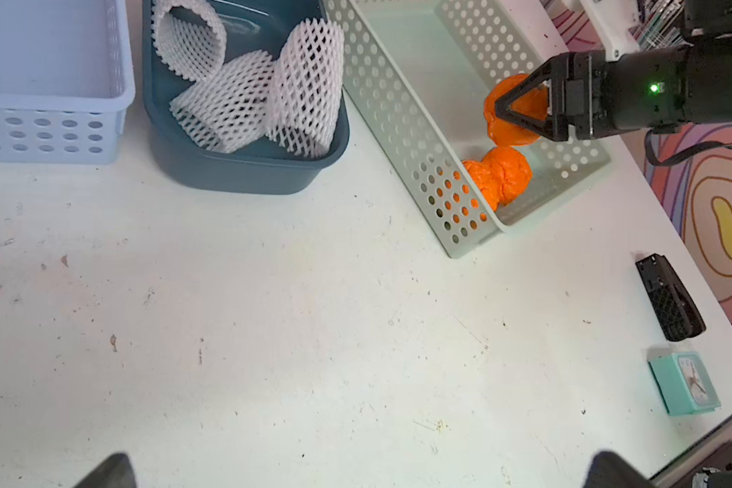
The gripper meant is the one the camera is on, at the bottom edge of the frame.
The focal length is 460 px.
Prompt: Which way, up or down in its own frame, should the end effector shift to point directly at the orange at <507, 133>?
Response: down

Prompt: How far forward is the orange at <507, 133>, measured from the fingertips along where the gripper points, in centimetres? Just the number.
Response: 39.0

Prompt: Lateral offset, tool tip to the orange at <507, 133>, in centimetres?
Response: right 14.8

